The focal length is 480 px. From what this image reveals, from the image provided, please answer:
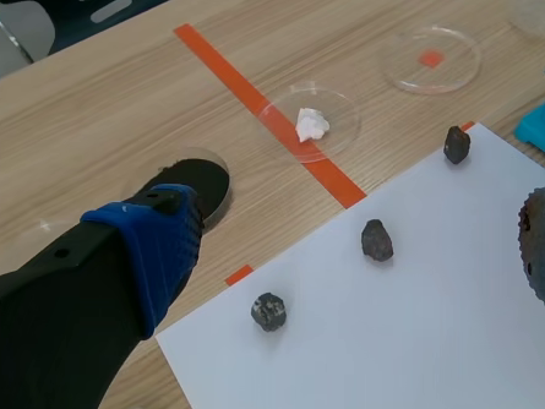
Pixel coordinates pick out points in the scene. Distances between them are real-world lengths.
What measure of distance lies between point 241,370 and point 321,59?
0.306 m

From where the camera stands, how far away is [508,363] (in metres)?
0.266

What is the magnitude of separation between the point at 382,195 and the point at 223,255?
125mm

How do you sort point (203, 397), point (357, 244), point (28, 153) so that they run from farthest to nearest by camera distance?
point (28, 153), point (357, 244), point (203, 397)

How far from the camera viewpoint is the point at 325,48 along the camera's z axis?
0.480 metres

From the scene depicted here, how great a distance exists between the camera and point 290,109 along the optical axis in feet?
1.423

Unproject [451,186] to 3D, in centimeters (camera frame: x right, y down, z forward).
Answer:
(13.3, -1.3, 34.9)

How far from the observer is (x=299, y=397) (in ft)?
0.917

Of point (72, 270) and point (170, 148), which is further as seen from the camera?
point (170, 148)

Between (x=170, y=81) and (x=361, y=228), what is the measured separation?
0.262 m

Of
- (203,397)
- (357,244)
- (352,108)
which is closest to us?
(203,397)

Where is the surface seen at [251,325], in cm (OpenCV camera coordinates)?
(-1.3, 7.8, 31.4)

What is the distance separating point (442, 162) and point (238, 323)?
7.70 inches

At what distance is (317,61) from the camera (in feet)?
1.536

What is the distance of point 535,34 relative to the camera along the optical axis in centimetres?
43.5

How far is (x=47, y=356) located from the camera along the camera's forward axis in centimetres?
7.7

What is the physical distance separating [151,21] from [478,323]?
18.94 inches

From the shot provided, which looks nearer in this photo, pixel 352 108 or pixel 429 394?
pixel 429 394

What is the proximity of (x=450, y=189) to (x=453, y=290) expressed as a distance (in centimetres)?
8.4

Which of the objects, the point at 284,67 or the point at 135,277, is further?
the point at 284,67

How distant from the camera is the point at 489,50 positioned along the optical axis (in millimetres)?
434

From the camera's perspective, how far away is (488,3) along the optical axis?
0.478 meters

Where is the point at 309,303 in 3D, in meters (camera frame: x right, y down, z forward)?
(0.024, 0.065, 0.315)
